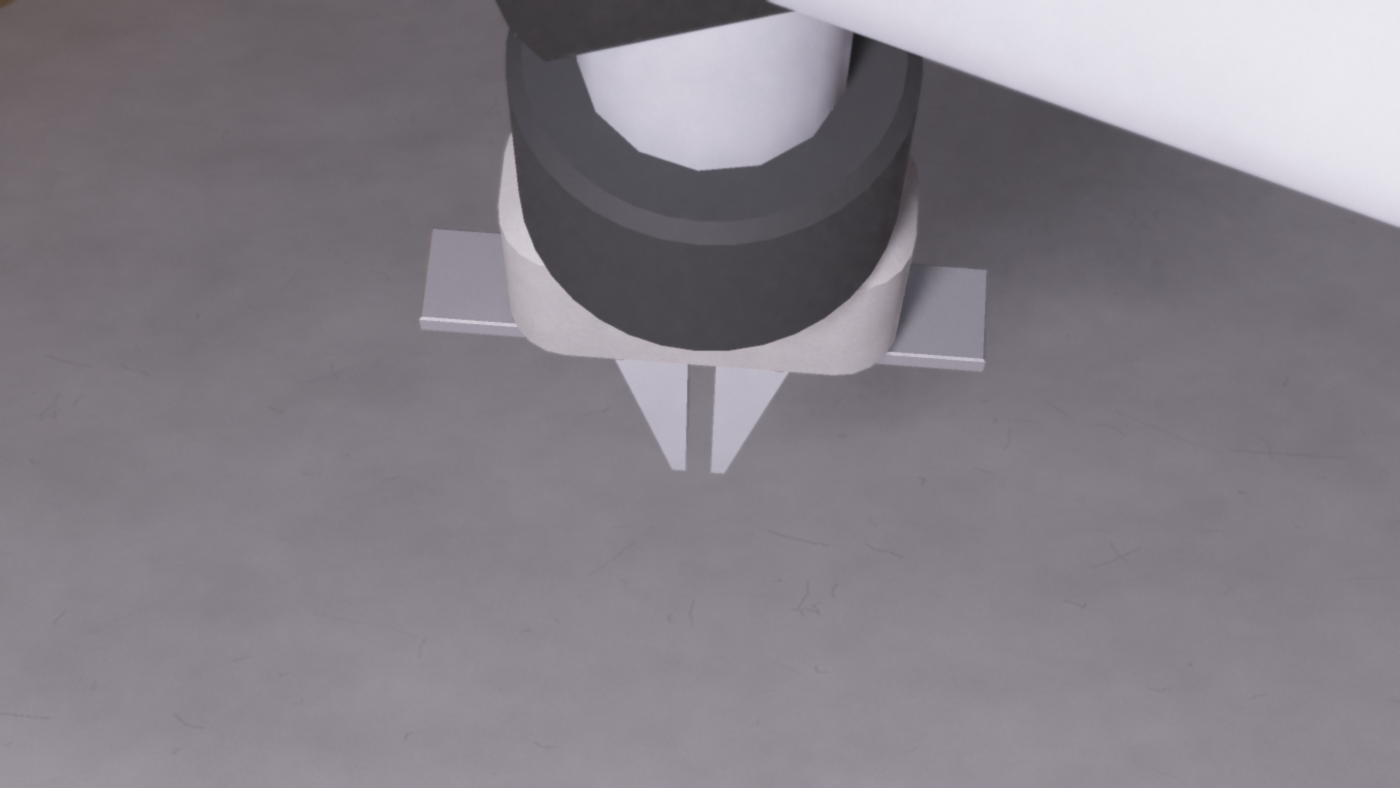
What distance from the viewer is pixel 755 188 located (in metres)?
0.45

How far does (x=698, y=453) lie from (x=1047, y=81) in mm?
603

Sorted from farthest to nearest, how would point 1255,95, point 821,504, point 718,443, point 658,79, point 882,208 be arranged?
point 821,504
point 718,443
point 882,208
point 658,79
point 1255,95

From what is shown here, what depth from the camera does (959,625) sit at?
0.81 metres

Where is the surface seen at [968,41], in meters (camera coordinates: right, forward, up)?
(0.033, 0.321, 0.044)

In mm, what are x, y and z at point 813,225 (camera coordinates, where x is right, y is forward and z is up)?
(20, 451, 29)

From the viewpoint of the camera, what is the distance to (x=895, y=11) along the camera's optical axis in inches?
13.05

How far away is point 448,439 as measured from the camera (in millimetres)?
927

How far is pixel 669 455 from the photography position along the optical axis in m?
0.63

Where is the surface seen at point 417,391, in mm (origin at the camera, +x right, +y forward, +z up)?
(-104, 960, 1)

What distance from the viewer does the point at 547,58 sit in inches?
15.43

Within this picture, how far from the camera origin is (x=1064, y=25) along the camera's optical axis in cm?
30.0

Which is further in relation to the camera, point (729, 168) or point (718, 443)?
point (718, 443)

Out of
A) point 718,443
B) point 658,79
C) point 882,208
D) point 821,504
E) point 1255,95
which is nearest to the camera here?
point 1255,95

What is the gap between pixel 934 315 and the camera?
1.816 feet

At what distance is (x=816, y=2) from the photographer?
1.161ft

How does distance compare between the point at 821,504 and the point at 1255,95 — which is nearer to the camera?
the point at 1255,95

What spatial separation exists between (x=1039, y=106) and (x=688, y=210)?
0.75m

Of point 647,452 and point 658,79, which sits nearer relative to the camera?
point 658,79

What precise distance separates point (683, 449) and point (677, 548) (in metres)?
0.24

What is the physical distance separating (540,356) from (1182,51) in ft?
2.32

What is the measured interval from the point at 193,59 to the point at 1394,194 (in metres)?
1.06

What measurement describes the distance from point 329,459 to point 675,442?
32.3 centimetres
